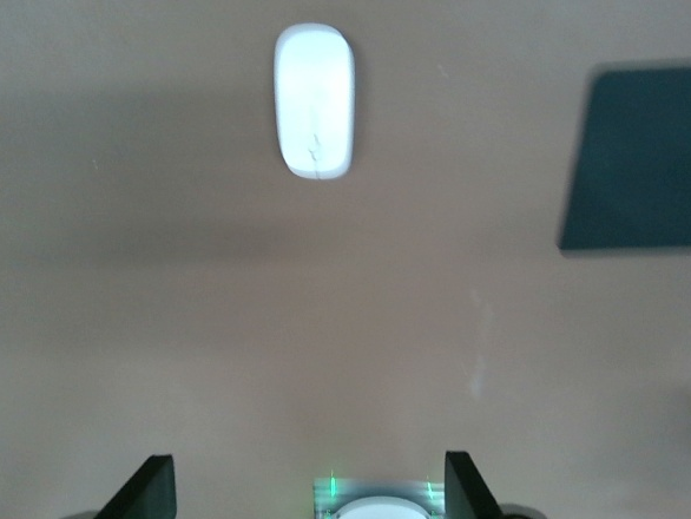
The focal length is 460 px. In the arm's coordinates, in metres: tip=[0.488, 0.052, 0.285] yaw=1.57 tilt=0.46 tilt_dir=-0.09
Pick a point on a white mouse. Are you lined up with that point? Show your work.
White mouse: pixel (315, 71)
Spot straight below the gripper: (341, 191)
Offset right in the picture ≈ -0.018 m
Offset up in the picture ≈ 0.100 m
Picture right, in the arm's axes = (cos(yaw), sin(yaw)) = (cos(1.57), sin(1.57)) = (0.001, 1.000)
Picture up, in the arm's axes = (-sin(yaw), cos(yaw)) = (-1.000, 0.001)
Move = offset right × picture right + offset up × picture up = -0.018 × (0.001, 1.000) + 0.100 × (-1.000, 0.001) = (-0.100, -0.018) m
New position = tip + move = (0.488, 0.052) + (-0.100, -0.018) = (0.388, 0.034) m
Distance to move = √((-0.100)² + (-0.018)²) = 0.102 m
Lined up (within 0.02 m)? 0.102 ≥ 0.02, so no
